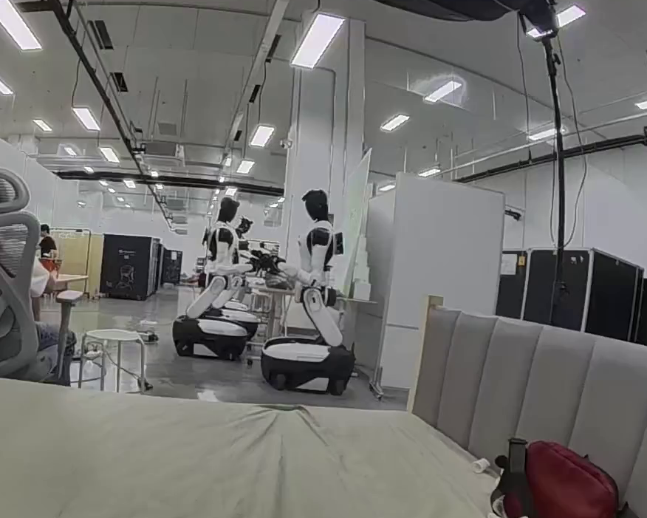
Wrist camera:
Depth of the spot at column 292, row 420 from the viewer?
1.076 meters
Find the distance between the spot at column 275, row 74 and the camera.
6.803 meters
What distance is the spot at column 162, row 72 from the camera at?
6.696 meters
Measure the straight-line distance from the spot at column 496, row 499 to the spot at column 490, row 112.
8.218 meters
Work out whether the spot at column 162, row 496 or the spot at column 490, row 112 is the more distant one.
the spot at column 490, row 112
How far into the scene is the spot at column 496, row 499, counting from the camera?
0.692 meters
